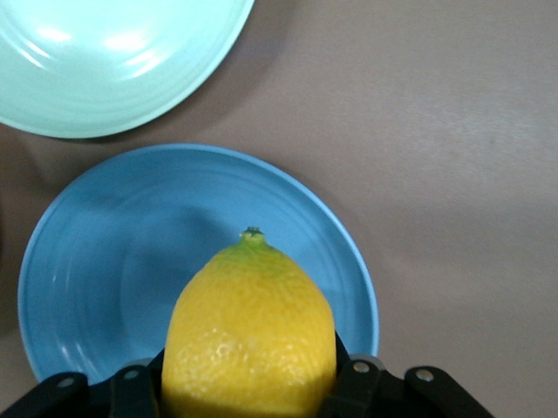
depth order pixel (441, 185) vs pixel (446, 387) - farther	Pixel (441, 185).
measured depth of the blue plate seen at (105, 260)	0.192 m.
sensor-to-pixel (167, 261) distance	0.194 m.
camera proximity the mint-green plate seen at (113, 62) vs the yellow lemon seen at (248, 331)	The yellow lemon.
